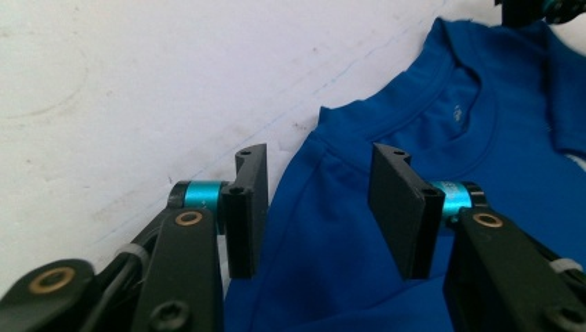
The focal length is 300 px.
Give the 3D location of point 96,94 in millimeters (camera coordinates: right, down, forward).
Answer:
(-88, -32, 132)

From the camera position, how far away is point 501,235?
0.208ft

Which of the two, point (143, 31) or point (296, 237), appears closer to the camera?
point (296, 237)

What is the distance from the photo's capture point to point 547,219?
14.2cm

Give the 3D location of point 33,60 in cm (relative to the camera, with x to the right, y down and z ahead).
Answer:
(-11.8, -4.8, 13.5)

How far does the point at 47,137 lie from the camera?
0.389 ft

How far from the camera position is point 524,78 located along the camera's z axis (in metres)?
0.192

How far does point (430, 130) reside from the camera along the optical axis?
152 mm

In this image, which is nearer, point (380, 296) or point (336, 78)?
point (380, 296)

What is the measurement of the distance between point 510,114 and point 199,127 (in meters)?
0.173

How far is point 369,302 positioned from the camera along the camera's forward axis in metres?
0.110

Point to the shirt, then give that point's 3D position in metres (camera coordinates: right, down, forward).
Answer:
(485, 139), at (0.102, -0.014, 0.158)

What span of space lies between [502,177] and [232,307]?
0.140 m

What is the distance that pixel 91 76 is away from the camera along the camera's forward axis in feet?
0.448

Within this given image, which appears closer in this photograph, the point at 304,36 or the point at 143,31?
the point at 143,31

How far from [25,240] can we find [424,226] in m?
0.125

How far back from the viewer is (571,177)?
0.159 metres

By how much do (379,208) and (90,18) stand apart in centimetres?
17.0
